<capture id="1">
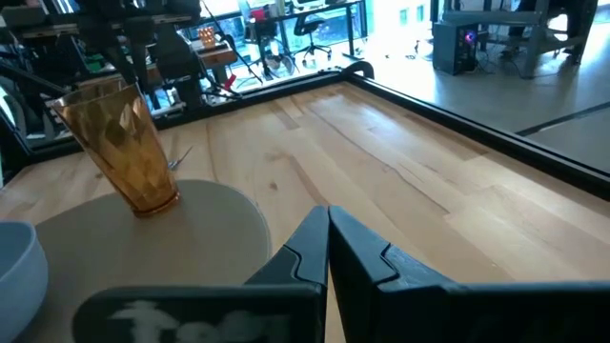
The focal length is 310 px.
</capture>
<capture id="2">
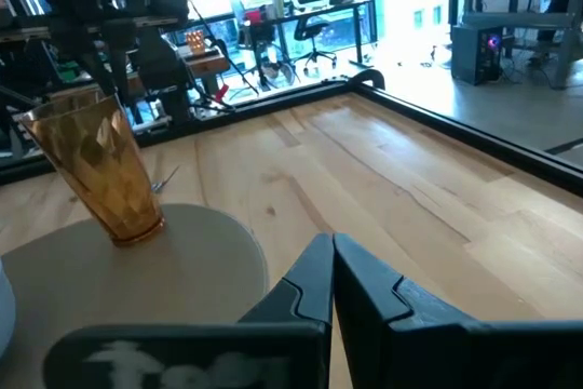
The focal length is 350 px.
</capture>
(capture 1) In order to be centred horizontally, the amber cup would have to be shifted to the right.
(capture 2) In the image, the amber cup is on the left.
